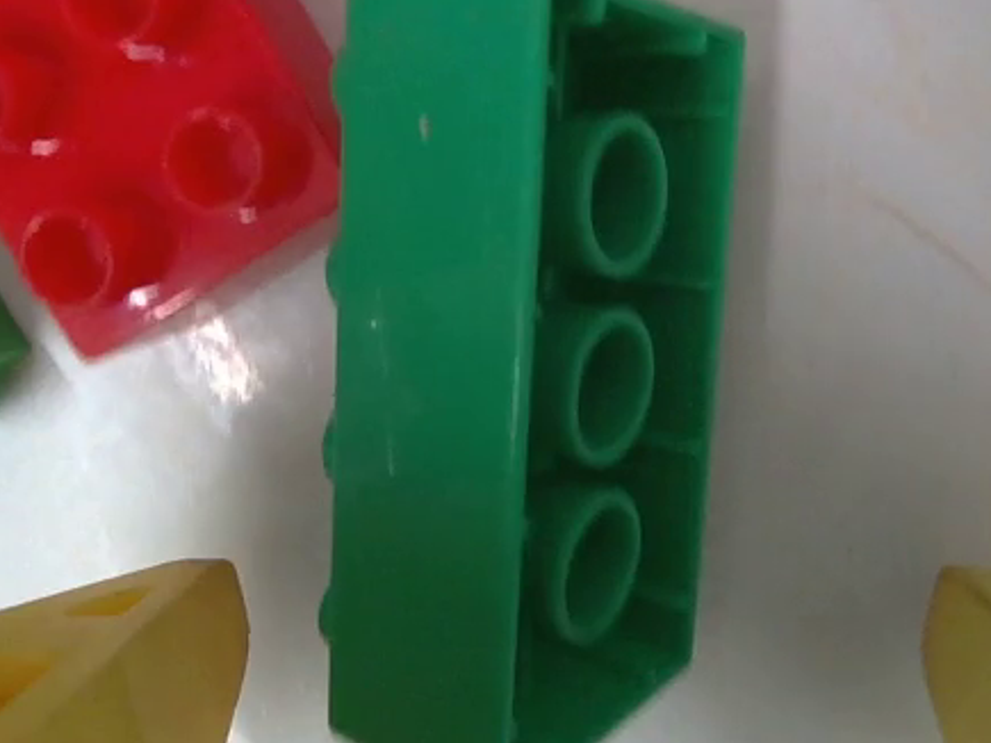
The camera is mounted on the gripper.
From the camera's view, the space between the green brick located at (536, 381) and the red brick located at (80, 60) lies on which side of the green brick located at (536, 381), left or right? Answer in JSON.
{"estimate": "left"}

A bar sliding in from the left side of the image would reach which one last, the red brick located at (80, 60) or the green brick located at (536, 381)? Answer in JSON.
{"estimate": "the green brick"}

